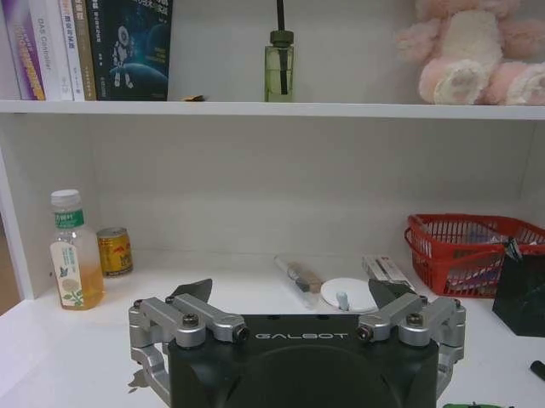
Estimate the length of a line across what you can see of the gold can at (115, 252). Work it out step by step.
Actual size ≈ 9.8 cm
Opposite edges: (112, 228), (118, 275)
Size in pixels = √((118 - 112)² + (275 - 228)²) = 47 px
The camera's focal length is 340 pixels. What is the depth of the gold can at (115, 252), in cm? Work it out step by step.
Distance = focal length × actual size / size in pixels = 340 × 9.8 / 47 = 70.9 cm
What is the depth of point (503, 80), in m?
0.508
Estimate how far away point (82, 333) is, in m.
0.498
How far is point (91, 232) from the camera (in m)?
0.572
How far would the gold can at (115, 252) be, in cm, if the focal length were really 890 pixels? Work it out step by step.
Distance = focal length × actual size / size in pixels = 890 × 9.8 / 47 = 185.6 cm
